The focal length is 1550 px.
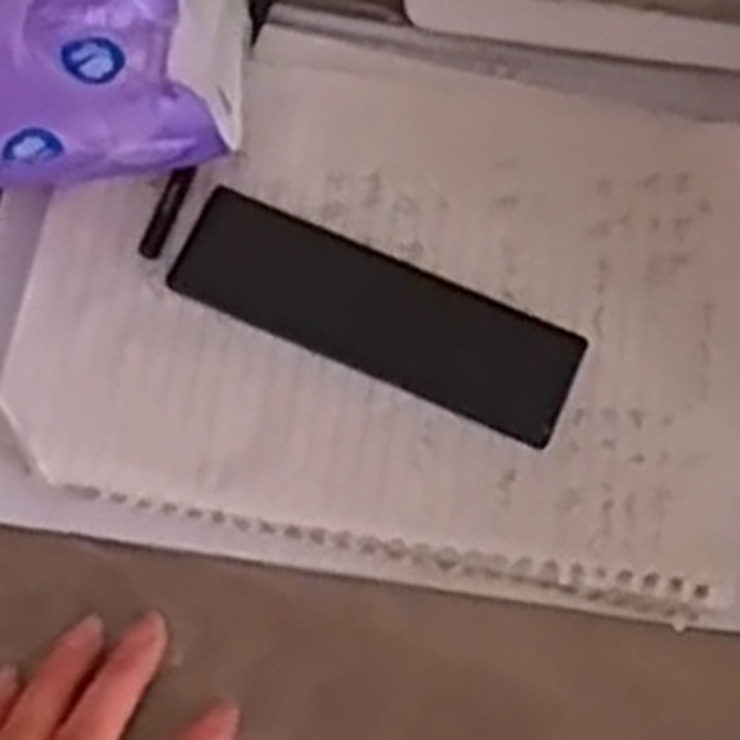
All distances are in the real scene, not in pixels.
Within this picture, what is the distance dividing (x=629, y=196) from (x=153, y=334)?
6.83 inches

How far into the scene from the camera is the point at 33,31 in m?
0.490

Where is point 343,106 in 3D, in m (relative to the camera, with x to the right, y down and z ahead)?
(-0.010, -0.094, 0.550)

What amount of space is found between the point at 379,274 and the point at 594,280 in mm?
76

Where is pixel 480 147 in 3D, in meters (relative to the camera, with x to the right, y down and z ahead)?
(0.040, -0.080, 0.552)

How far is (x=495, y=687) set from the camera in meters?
0.512

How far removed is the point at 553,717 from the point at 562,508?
0.221 ft

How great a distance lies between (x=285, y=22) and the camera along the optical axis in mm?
563

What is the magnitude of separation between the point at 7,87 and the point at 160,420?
118 mm

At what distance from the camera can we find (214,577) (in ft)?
1.700

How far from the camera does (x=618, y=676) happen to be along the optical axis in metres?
0.513

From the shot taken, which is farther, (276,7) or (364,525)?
(276,7)

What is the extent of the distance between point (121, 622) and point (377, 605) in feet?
0.274

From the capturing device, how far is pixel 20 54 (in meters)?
0.492

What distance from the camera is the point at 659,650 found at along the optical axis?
1.689ft

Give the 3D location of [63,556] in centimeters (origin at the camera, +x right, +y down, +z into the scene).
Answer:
(-10.1, 6.1, 51.7)

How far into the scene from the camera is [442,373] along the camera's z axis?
1.738 feet

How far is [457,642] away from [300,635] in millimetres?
52

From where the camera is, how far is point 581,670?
1.686ft

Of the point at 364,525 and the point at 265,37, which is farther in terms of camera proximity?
the point at 265,37
